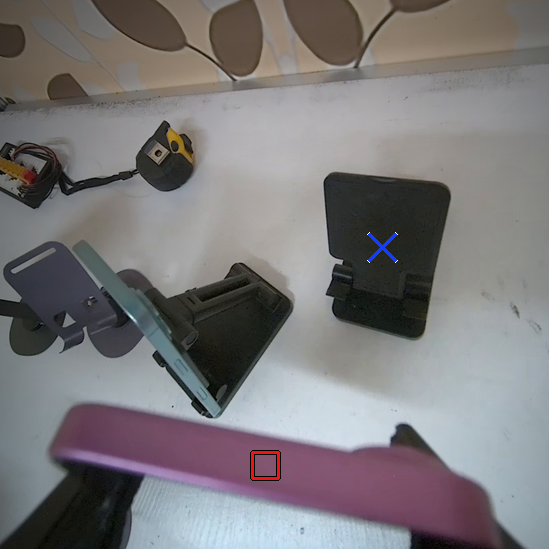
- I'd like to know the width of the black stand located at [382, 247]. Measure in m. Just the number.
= 0.067
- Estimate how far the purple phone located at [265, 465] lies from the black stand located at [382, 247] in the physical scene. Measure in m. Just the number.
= 0.191
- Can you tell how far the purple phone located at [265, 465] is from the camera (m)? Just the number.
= 0.048
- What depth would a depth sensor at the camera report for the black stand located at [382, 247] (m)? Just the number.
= 0.220
